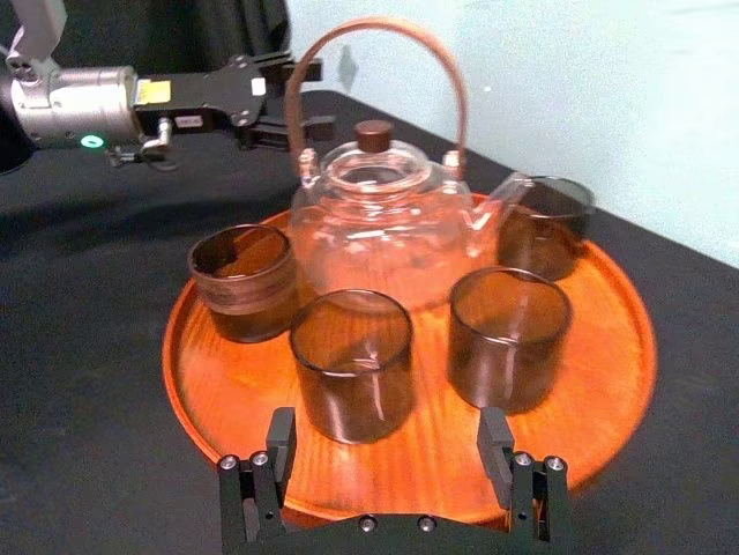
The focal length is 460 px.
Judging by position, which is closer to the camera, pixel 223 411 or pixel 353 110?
pixel 223 411

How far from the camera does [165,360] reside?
0.292 metres

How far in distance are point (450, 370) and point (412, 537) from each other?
0.522ft

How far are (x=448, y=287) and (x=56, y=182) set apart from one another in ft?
1.828

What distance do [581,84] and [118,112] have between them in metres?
0.409

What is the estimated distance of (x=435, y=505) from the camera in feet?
0.726

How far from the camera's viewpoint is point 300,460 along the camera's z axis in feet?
0.805

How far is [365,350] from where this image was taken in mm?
296

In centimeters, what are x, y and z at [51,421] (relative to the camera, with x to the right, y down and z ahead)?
(-20.2, 8.6, 28.4)

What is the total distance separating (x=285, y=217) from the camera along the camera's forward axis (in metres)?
0.444

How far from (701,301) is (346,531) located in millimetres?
333

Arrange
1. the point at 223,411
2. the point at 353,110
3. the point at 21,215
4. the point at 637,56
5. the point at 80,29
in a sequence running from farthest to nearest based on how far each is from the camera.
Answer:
the point at 80,29, the point at 353,110, the point at 21,215, the point at 637,56, the point at 223,411

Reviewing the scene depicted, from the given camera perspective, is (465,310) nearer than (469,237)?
Yes

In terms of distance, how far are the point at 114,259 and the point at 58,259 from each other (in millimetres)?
60

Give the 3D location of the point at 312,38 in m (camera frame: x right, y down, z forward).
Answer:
(-0.118, -0.483, 0.889)

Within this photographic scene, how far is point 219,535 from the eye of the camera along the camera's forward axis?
22.0 centimetres

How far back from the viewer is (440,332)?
0.318 m

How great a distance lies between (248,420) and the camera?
268 mm

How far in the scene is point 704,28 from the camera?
33.6cm

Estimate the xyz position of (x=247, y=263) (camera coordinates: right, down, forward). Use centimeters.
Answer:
(-9.7, -1.7, 35.4)

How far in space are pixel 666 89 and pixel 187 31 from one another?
3.067ft

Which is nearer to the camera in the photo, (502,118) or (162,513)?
(162,513)

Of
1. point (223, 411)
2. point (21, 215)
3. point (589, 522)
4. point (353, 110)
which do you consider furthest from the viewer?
point (353, 110)
